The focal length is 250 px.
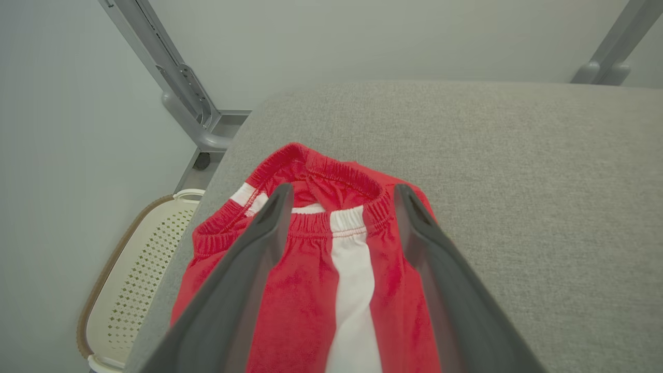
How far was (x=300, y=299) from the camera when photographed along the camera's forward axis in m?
0.149

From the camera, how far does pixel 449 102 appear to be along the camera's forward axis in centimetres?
29.2

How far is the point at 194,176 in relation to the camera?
674 mm

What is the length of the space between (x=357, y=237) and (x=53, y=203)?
1.600 feet

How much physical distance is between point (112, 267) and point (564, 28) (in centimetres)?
97.5

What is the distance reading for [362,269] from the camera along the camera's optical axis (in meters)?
0.159

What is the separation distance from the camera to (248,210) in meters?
0.213

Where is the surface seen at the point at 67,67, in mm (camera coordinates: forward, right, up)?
(372, -415, 176)

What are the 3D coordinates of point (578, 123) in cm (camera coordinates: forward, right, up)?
(25.0, 25.6, 5.8)

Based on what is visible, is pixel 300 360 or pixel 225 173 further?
pixel 225 173

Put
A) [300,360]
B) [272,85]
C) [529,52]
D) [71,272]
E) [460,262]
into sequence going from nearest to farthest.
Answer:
1. [460,262]
2. [300,360]
3. [71,272]
4. [529,52]
5. [272,85]

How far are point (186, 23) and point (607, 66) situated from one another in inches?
36.45

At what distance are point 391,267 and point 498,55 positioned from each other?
57.4 cm

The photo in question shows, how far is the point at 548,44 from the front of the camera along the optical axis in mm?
486

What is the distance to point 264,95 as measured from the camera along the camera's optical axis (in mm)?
702

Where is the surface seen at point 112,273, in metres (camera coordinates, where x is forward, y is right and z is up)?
(0.454, -0.409, -0.176)

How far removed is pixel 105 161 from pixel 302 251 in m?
0.488

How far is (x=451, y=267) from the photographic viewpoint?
0.068 metres

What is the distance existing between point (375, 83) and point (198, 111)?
57.5 cm

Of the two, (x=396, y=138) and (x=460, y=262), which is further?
(x=396, y=138)

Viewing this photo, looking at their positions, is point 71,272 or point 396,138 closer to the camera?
point 396,138

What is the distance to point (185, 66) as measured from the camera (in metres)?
0.655

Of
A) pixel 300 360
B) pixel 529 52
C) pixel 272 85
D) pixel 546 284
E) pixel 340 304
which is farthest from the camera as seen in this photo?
pixel 272 85
